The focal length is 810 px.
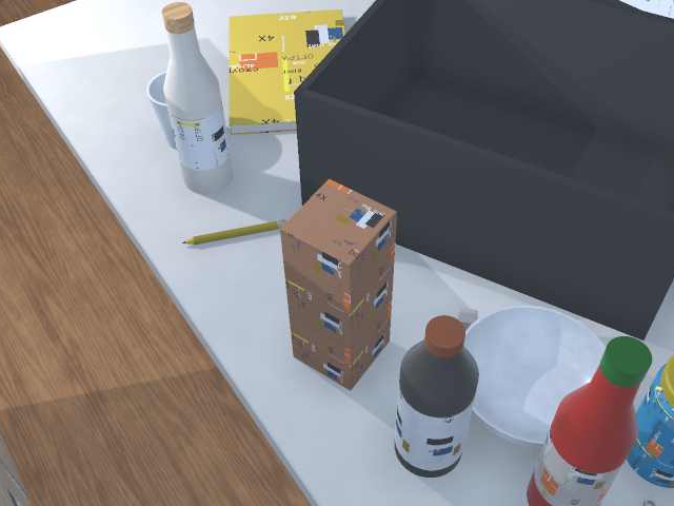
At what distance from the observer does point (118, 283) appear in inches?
77.37

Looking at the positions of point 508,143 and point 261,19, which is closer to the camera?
point 508,143

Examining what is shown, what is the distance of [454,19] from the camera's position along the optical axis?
1.017 m

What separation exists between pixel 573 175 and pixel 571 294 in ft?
0.667

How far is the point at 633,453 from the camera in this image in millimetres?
716

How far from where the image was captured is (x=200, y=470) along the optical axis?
1648 millimetres

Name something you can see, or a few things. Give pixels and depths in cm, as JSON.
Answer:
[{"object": "bowl", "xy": [529, 368], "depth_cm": 79.7}, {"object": "bottle", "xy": [592, 431], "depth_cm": 58.1}, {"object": "book", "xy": [275, 64], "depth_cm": 109.8}]

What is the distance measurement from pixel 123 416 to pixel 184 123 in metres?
1.022

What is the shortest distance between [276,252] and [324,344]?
0.181 meters

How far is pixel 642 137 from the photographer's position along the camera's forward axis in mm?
1001

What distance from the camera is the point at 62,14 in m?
1.212

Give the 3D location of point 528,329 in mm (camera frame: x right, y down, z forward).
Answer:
(191, 76, 809)

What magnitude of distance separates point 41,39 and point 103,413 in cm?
86.6

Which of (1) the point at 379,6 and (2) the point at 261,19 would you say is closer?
(1) the point at 379,6

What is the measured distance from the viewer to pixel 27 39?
3.846ft

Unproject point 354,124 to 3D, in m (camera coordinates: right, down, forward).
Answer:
(0.017, -0.128, 0.808)

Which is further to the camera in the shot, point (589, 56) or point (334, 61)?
point (589, 56)

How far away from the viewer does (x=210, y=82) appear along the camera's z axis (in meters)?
0.861
